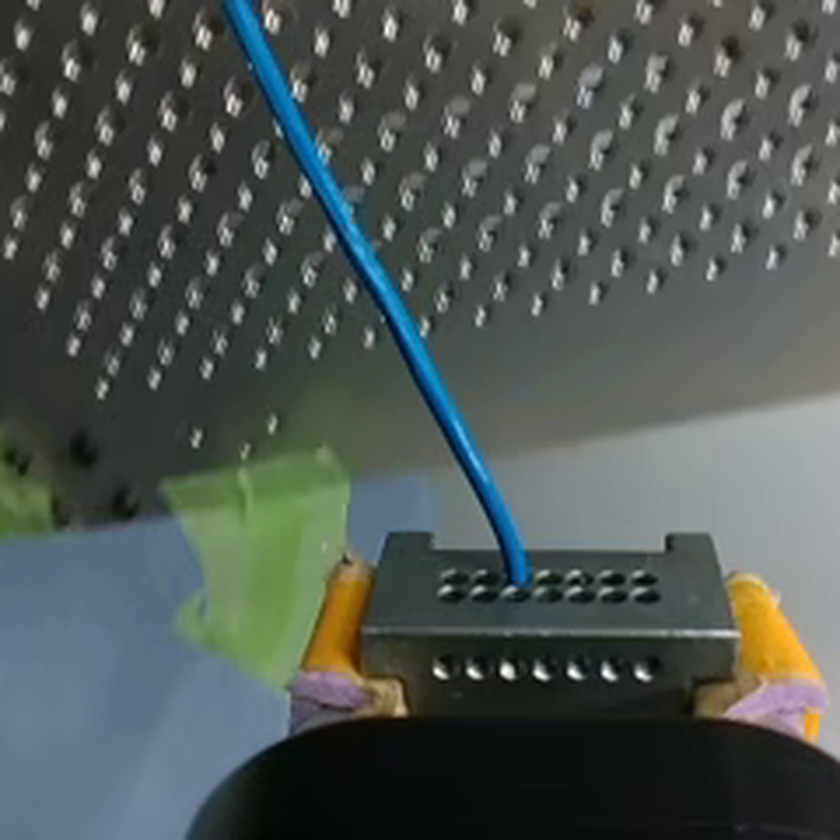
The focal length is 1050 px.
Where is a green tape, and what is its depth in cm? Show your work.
Location: (260, 512)
Edges: (253, 467), (280, 683)
Apparent size = √((280 − 253)² + (683 − 467)²) = 218 px
Actual size ≈ 8.4 cm
Distance = focal length × actual size / apparent size = 1050 × 8.4 / 218 = 40.5 cm
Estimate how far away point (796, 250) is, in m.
0.35
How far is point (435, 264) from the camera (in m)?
0.35
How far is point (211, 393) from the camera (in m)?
0.39
